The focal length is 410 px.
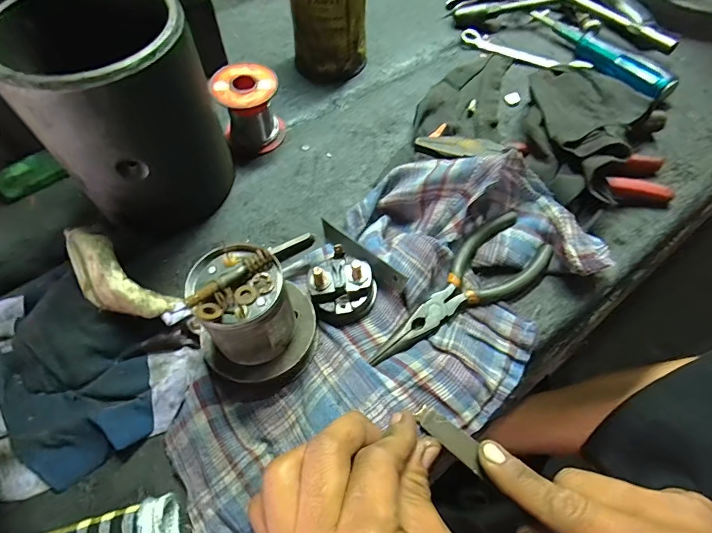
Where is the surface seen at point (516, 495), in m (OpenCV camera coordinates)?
(0.082, 0.117, 0.206)

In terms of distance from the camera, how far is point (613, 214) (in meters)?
0.328

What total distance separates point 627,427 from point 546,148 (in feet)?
1.003

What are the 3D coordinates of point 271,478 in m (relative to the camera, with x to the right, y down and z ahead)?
(-0.040, 0.100, 0.191)

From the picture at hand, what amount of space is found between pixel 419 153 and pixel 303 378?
0.689 feet

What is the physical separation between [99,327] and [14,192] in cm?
16.8

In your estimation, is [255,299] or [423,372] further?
[423,372]

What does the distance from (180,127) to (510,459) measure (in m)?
0.281

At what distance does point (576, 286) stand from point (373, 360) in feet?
0.508

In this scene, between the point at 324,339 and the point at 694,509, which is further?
the point at 324,339

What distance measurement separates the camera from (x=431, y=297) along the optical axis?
0.909ft

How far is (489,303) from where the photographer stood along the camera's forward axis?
281mm

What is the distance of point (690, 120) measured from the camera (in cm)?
37.5

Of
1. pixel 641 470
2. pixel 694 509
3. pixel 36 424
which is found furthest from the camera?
pixel 641 470

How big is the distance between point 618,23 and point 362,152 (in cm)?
32.9

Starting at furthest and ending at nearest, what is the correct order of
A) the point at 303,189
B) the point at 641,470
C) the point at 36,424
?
1. the point at 641,470
2. the point at 303,189
3. the point at 36,424

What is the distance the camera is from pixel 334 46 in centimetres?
38.8

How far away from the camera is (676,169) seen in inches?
13.57

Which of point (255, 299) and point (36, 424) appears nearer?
point (255, 299)

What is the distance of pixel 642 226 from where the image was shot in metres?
0.315

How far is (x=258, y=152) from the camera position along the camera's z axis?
36.5 cm

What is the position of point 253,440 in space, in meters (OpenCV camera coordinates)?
(-0.059, 0.101, 0.234)

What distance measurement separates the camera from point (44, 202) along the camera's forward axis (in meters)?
0.334
